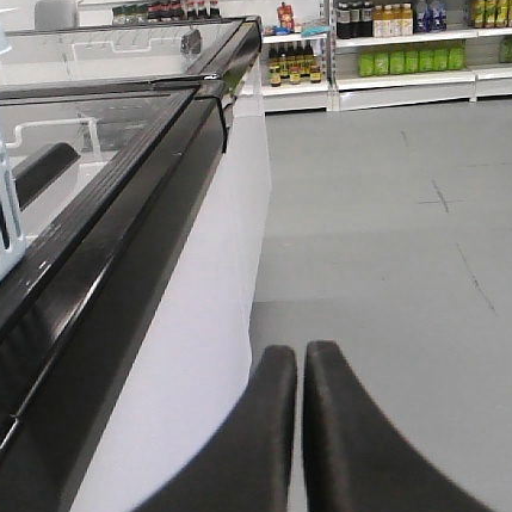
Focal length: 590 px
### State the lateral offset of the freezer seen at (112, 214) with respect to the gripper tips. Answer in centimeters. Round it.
Best guess: 14 cm left.

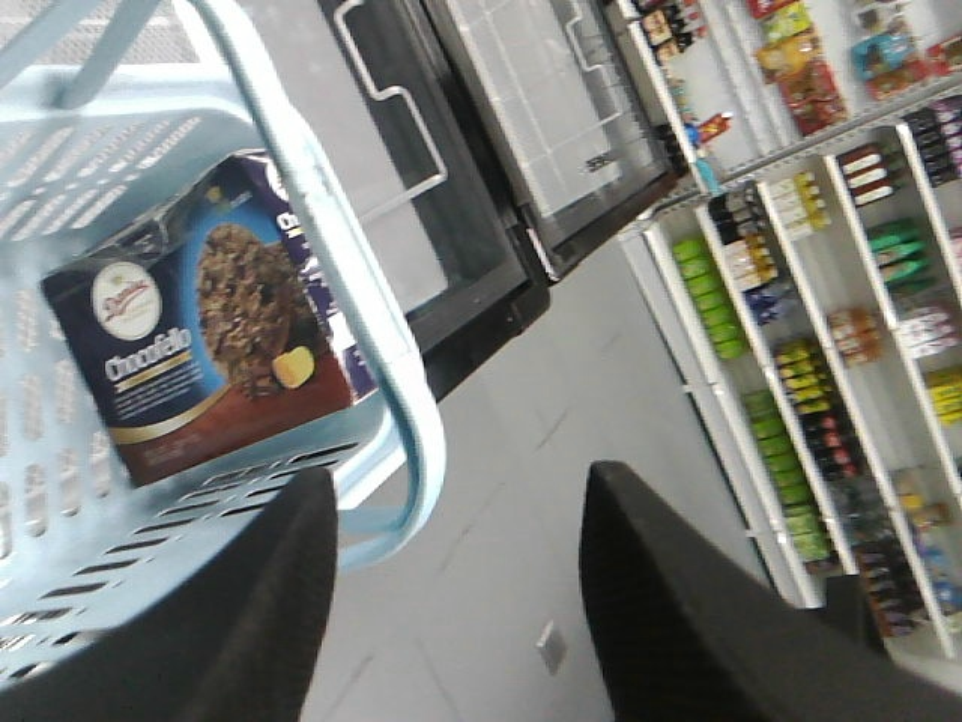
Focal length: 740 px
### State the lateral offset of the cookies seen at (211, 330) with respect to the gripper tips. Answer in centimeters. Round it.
Best guess: 11 cm left.

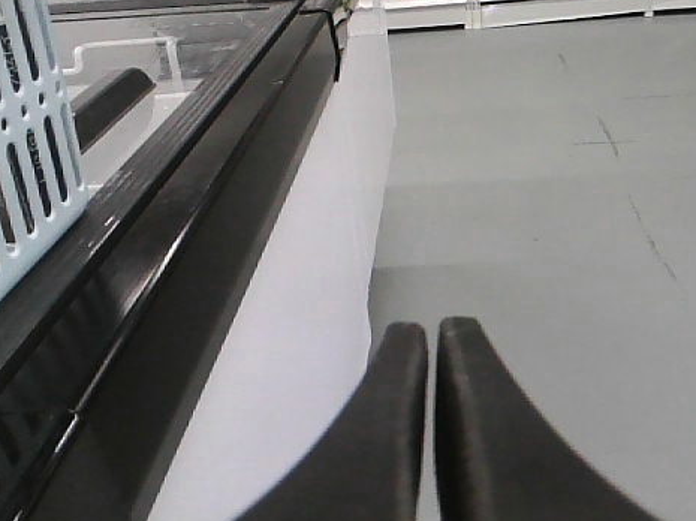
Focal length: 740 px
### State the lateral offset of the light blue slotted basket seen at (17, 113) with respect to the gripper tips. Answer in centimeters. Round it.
Best guess: 18 cm left.

